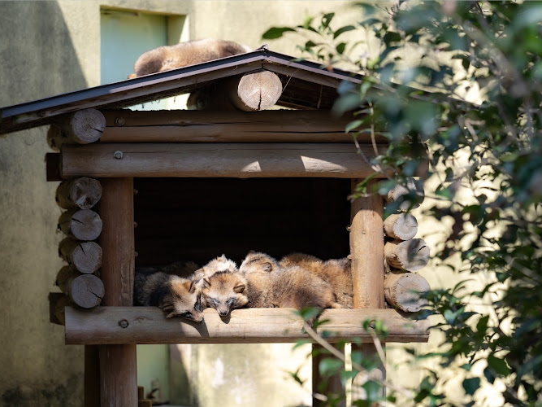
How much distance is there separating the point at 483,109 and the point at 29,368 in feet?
30.1

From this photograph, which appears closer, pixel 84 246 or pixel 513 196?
pixel 513 196

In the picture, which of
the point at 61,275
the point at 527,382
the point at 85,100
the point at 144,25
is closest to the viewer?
the point at 527,382

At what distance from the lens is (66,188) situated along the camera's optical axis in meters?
10.1

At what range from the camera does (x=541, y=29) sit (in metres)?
6.27

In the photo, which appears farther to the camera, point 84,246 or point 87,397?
point 87,397

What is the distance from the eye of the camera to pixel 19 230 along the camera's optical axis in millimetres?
14911

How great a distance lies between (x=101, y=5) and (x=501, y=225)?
4.10 metres

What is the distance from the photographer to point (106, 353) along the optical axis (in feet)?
32.7

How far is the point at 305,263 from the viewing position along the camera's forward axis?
10798mm

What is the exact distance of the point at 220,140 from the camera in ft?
32.8

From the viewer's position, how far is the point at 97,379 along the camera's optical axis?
38.3 ft

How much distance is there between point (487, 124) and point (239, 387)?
1086cm

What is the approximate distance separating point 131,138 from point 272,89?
89cm

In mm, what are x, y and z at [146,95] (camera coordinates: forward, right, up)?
(9700, -700, 606)

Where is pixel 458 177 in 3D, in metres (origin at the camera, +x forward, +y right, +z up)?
(5.55, 0.60, 0.08)

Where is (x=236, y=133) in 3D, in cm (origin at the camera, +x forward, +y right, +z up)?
(997, -20, 40)

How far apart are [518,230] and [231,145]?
13.1ft

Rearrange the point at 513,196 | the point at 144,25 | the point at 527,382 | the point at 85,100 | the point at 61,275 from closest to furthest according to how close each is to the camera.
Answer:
the point at 513,196, the point at 527,382, the point at 85,100, the point at 61,275, the point at 144,25

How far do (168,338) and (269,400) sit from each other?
6.83 meters

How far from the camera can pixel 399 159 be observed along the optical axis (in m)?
6.24

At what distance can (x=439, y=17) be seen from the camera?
4.96 meters

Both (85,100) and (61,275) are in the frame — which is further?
(61,275)
